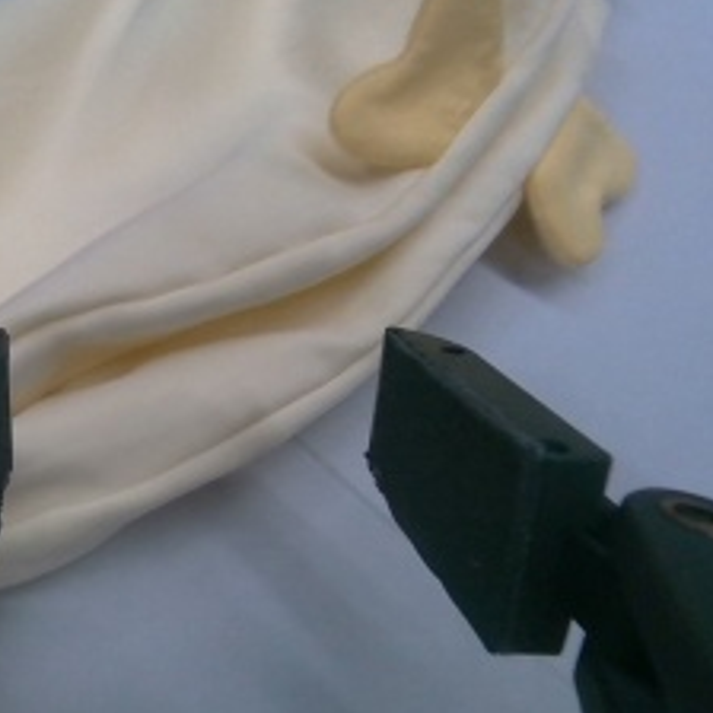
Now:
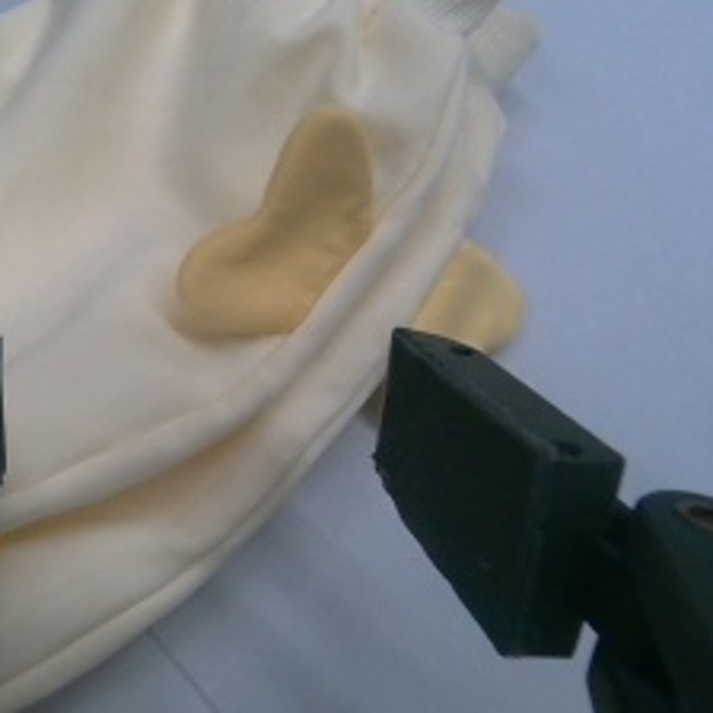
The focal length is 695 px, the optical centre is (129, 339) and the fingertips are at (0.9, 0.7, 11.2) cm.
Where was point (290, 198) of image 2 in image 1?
[433, 38]
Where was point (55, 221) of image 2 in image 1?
[188, 103]
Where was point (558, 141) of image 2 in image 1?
[656, 31]
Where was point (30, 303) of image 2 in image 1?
[172, 168]
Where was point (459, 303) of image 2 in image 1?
[581, 150]
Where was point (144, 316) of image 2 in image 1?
[294, 156]
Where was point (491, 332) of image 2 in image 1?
[609, 181]
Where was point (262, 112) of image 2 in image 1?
out of view
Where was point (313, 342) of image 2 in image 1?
[454, 172]
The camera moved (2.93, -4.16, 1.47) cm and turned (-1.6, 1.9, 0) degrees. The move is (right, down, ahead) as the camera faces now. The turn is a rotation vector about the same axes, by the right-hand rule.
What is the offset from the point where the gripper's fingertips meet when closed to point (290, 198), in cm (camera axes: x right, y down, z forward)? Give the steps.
In image 1: (433, 38)
Lens distortion: small
With the camera's turn undone = (433, 38) rotated by (1.6, -1.9, 0) degrees = (410, 19)
Disparity in y = 19 − 198 = -179 px
Pixels from centre = 19 − 339 = -320 px
Depth = (focal length × move down − pixels from centre × move ahead) ÷ disparity = (695 × (-4.16) − (-320) × 1.47) ÷ (-179) = (-2891.2 − (-470.4)) ÷ (-179) = -2420.8 ÷ (-179) = 13.5 cm
Right of the camera = (x − centre x) × depth ÷ focal length = (290 − 129) × 13.5 ÷ 695 = 3.1 cm
Down from the camera = (y − centre y) × depth ÷ focal length = (198 − 339) × 13.5 ÷ 695 = -2.7 cm
From the fingertips = (right, down, depth) − fingertips = (3.1, -2.7, 13.5) − (0.9, 0.7, 11.2) = (2.2, -3.4, 2.3) cm
Would closing now pinch that exact spot? no
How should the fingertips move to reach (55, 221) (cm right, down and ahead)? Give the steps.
In image 1: (188, 103)
Lens distortion: small
With the camera's turn undone = (188, 103) rotated by (1.6, -1.9, 0) degrees = (165, 82)
Disparity in y = 82 − 221 = -139 px
Pixels from centre = 82 − 339 = -257 px
Depth = (focal length × move down − pixels from centre × move ahead) ÷ disparity = (695 × (-4.16) − (-257) × 1.47) ÷ (-139) = (-2891.2 − (-377.79)) ÷ (-139) = -2513.41 ÷ (-139) = 18.1 cm
Right of the camera = (x − centre x) × depth ÷ focal length = (55 − 129) × 18.1 ÷ 695 = -1.9 cm
Down from the camera = (y − centre y) × depth ÷ focal length = (221 − 339) × 18.1 ÷ 695 = -3.1 cm
From the fingertips = (right, down, depth) − fingertips = (-1.9, -3.1, 18.1) − (0.9, 0.7, 11.2) = (-2.8, -3.8, 6.9) cm
Would closing now pinch that exact spot? no
